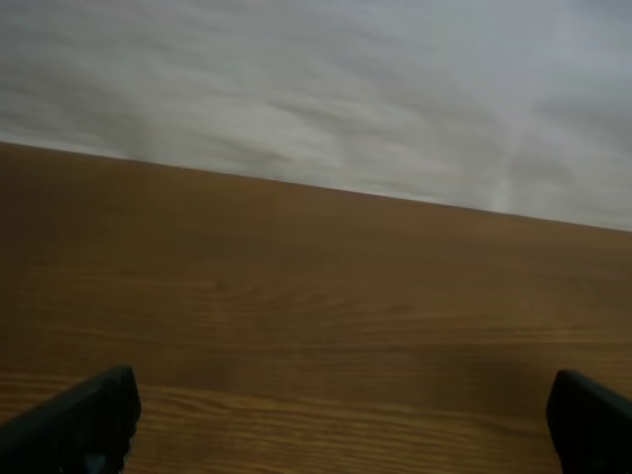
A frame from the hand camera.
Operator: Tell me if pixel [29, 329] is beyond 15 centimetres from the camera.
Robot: Yes.
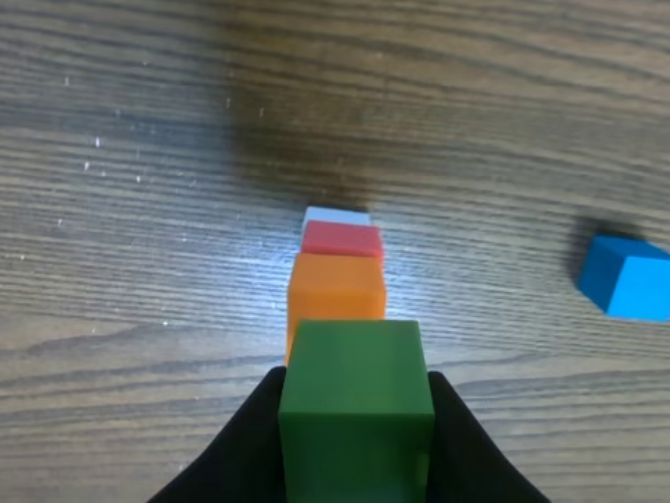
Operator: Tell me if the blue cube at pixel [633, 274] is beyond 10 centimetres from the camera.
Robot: Yes.
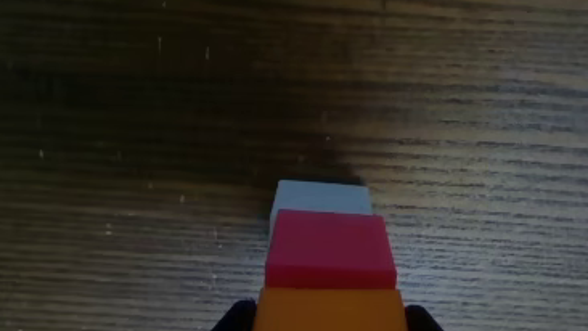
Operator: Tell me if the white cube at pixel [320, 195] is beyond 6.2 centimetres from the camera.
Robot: Yes.
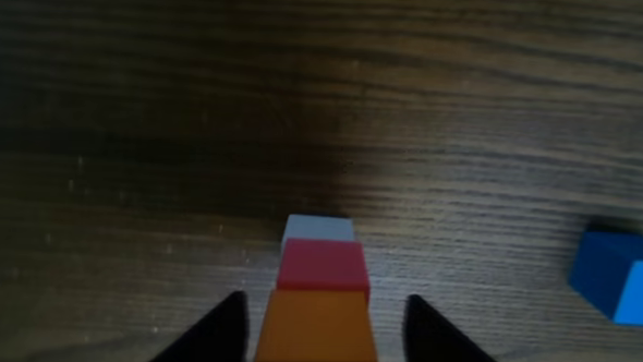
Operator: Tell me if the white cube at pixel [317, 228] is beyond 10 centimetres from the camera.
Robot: Yes.
